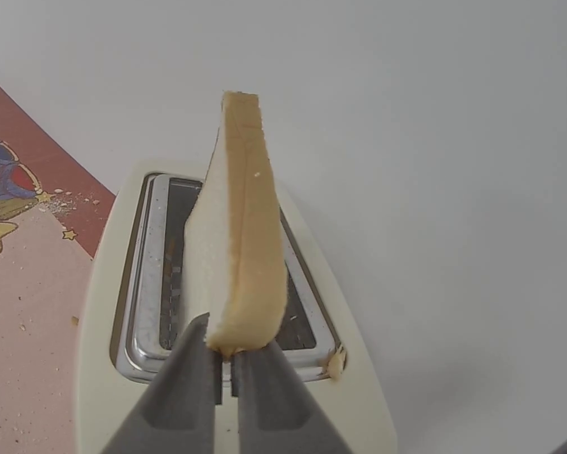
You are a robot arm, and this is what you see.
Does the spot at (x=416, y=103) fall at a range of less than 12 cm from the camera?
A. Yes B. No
B
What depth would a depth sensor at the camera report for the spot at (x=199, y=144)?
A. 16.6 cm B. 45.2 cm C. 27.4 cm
C
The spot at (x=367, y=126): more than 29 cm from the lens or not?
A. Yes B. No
B
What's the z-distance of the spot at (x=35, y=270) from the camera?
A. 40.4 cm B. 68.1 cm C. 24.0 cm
C
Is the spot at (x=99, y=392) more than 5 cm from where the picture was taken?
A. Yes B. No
A
